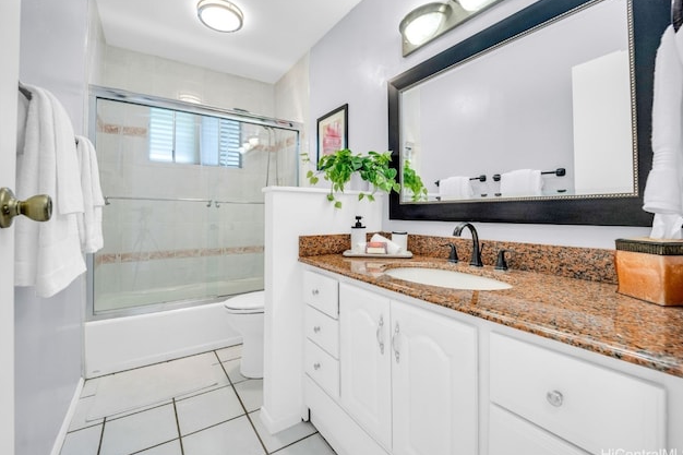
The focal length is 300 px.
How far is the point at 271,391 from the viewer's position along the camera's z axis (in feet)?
4.65

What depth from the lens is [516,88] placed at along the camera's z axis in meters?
1.21

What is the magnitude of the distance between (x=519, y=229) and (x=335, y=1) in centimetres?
193

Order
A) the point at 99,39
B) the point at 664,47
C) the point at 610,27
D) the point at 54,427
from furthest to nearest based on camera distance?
the point at 99,39 > the point at 54,427 > the point at 610,27 > the point at 664,47

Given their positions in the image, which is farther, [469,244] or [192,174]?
[192,174]

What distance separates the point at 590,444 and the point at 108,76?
11.9ft

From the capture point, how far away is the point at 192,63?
9.62 ft

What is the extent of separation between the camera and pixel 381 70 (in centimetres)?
187

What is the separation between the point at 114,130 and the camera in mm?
2359

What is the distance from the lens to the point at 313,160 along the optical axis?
105 inches

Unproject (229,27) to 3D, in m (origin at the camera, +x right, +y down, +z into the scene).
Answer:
(-0.85, -1.51, 2.26)

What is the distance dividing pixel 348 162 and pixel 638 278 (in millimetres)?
1238

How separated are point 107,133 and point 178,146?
1.70 ft

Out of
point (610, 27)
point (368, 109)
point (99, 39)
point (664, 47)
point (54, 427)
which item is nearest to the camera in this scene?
point (664, 47)

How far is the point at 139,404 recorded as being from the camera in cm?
159

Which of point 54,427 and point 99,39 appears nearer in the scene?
point 54,427

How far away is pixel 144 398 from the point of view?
1640 millimetres

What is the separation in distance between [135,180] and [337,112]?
179 centimetres

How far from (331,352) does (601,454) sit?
90cm

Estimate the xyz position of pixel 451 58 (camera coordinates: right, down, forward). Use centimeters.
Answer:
(52, -81, 142)

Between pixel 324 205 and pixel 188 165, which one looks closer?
pixel 324 205

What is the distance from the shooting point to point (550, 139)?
1105 mm

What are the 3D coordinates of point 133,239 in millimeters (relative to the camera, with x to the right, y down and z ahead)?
(-1730, 100, 2486)
